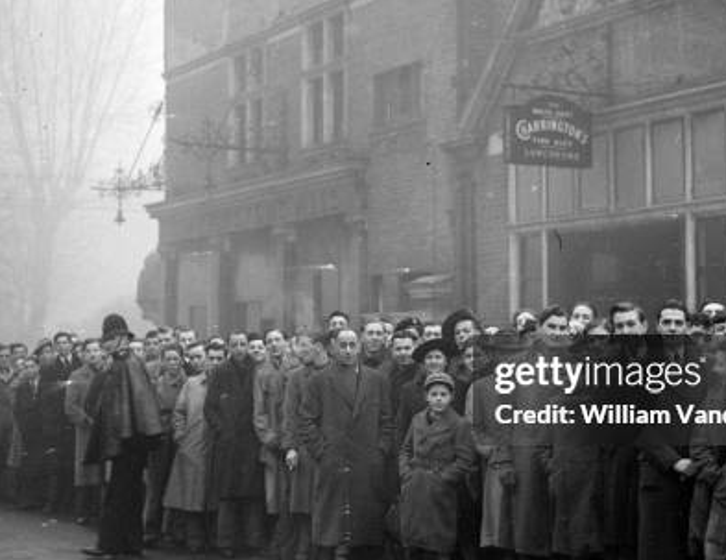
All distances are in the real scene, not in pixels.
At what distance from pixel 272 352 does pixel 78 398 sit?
140 inches

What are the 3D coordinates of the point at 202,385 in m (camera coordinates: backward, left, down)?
(-13.41, 1.56, 1.02)

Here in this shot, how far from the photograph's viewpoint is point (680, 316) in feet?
27.4

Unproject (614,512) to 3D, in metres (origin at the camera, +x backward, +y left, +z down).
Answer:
(-8.63, -1.57, 1.45)

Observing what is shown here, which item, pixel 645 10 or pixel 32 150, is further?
pixel 32 150

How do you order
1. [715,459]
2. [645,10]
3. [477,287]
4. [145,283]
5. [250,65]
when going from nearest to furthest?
[715,459]
[645,10]
[477,287]
[250,65]
[145,283]

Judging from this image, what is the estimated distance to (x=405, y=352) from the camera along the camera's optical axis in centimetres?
1113

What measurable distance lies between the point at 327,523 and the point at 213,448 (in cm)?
271

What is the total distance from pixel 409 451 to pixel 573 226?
6.98m

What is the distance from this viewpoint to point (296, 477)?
1186 centimetres

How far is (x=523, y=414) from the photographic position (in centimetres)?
940

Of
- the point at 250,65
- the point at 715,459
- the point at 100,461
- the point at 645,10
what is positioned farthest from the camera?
the point at 250,65

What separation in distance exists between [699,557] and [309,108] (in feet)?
53.8

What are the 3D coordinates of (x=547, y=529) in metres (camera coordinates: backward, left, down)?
(-9.28, -1.24, 1.67)

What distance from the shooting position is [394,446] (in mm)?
10731

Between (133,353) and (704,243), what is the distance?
615 centimetres

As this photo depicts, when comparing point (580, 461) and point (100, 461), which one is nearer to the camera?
point (580, 461)

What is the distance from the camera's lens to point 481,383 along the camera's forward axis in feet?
32.6

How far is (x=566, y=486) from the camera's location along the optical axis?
29.4ft

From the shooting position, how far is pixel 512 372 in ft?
30.5

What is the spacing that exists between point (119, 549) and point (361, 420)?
127 inches

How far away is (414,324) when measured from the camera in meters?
11.8
